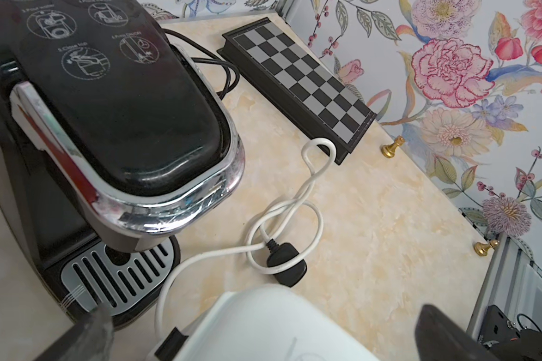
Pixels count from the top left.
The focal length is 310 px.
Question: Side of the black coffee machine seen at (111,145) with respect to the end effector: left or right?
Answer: left

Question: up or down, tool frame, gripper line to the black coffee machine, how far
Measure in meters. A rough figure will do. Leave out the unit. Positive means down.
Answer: -0.02

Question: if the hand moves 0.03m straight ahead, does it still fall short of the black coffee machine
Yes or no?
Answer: Yes.

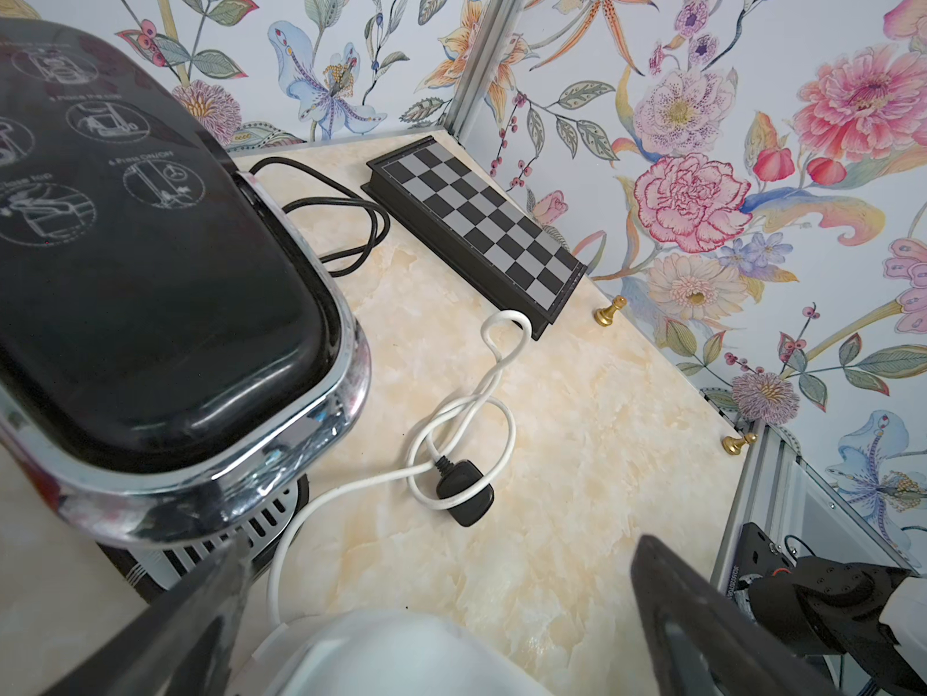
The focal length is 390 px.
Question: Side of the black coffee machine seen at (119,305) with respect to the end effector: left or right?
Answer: left

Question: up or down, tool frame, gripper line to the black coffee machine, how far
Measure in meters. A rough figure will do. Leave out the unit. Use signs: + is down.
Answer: -0.05

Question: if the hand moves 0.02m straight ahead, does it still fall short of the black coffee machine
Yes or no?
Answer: Yes.

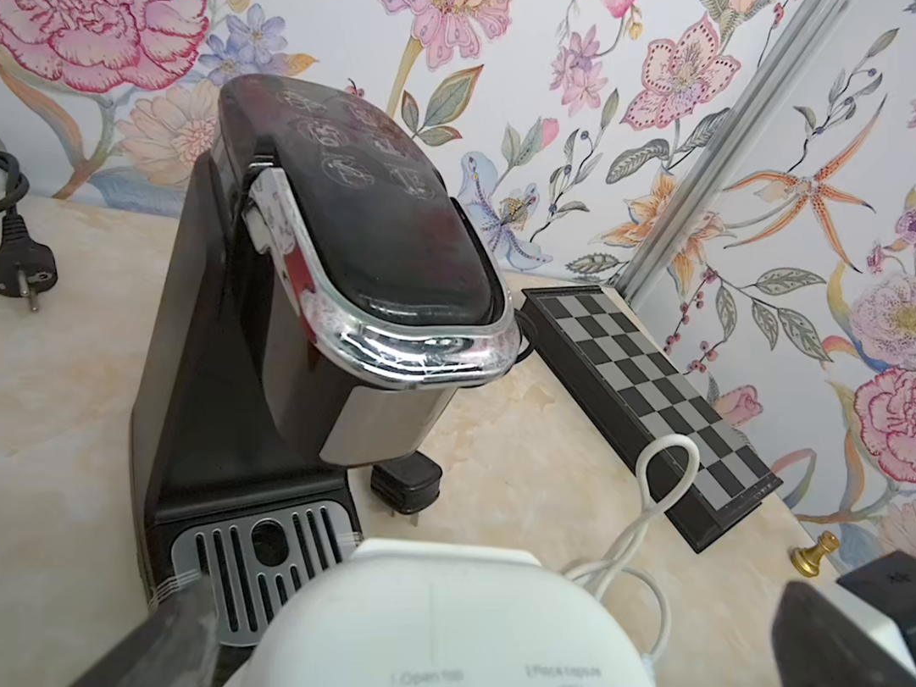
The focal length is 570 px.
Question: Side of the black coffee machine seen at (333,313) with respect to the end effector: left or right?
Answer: left

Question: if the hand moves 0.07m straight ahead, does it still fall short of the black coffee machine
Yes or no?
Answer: Yes.

